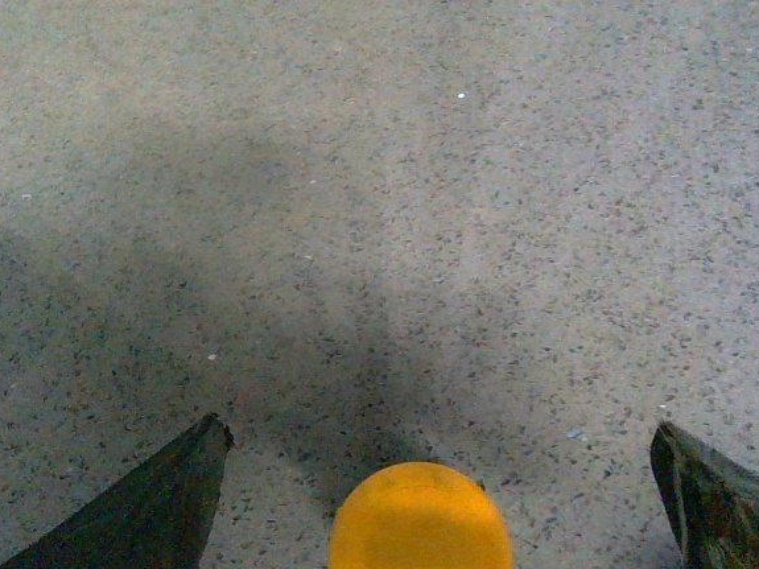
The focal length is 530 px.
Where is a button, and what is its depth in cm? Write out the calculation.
Location: (420, 549)
Endpoints: (329, 547), (511, 547)
Apparent span = 511 - 329 = 182 px
True span ≈ 3.7 cm
Distance = focal length * true span / apparent span = 530 * 3.7 / 182 = 10.8 cm
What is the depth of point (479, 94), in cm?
26.6
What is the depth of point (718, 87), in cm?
26.0
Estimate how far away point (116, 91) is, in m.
0.281
